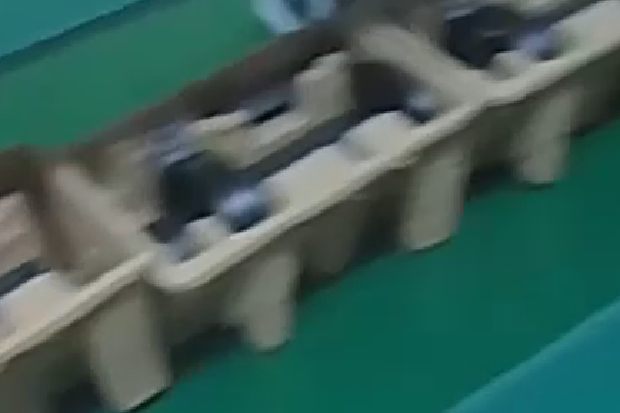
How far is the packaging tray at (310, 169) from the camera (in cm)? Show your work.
Opposite edges: (150, 287), (475, 76)
True span ≈ 24.1 cm
Span in pixels = √((475 - 150)² + (287 - 76)²) = 387 px
Focal length ≈ 1130 px
Depth = focal length × true span / span in pixels = 1130 × 24.1 / 387 = 70.4 cm
